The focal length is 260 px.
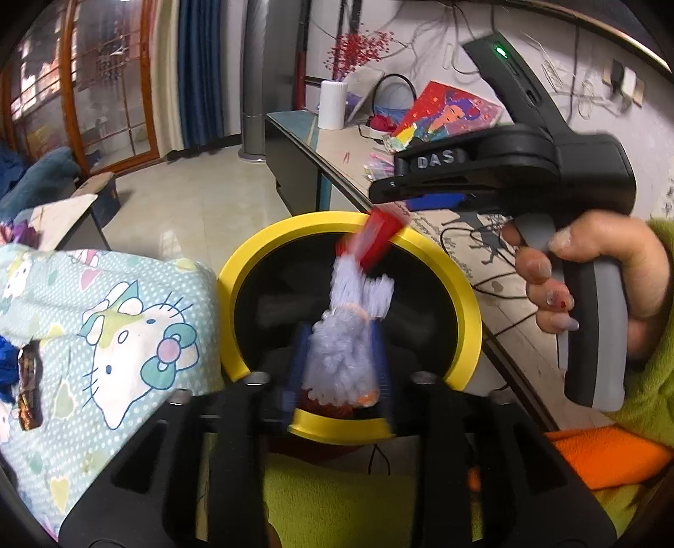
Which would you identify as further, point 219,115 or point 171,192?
point 219,115

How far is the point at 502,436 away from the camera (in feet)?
0.164

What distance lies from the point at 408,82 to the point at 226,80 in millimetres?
1461

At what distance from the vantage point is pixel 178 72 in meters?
1.100

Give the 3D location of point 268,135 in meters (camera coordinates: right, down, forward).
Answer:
(-0.316, -0.622, 1.068)

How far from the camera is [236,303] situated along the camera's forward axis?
24.3cm

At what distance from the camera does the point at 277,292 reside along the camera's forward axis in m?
0.324

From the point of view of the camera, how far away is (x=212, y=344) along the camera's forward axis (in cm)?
15.9

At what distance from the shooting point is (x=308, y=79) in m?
1.405

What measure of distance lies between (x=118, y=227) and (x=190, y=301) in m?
1.402

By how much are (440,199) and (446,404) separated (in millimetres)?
166

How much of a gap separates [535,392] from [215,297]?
1.334ft

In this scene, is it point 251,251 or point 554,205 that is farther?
point 251,251

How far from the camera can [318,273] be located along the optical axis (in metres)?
0.360

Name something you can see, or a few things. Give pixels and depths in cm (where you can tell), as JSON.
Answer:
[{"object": "Hello Kitty blanket", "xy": [105, 321]}, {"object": "red-capped candy tube", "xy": [375, 240]}, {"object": "yellow-rimmed black bin", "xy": [236, 270], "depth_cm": 25.5}, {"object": "brown wrapper", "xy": [28, 380]}, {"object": "green sleeve", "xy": [651, 383]}]

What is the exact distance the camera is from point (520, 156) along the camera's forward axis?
75 millimetres

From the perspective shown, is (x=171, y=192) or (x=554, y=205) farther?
(x=171, y=192)

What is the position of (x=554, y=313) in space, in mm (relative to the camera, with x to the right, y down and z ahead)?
(111, 23, 96)
